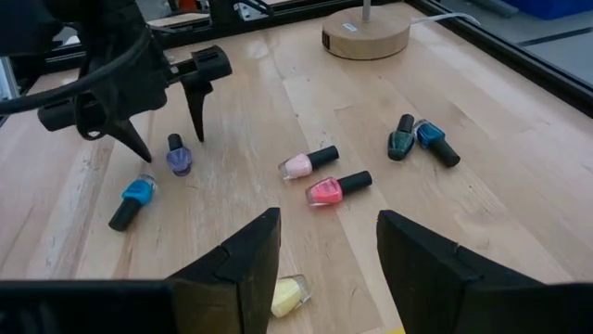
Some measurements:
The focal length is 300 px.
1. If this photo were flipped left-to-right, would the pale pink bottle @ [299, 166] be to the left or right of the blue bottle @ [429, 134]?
right
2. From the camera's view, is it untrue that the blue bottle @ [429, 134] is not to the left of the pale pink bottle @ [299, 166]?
no
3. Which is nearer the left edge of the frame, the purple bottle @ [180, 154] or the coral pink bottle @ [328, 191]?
the purple bottle
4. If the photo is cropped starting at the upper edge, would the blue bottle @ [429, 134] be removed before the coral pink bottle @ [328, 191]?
yes
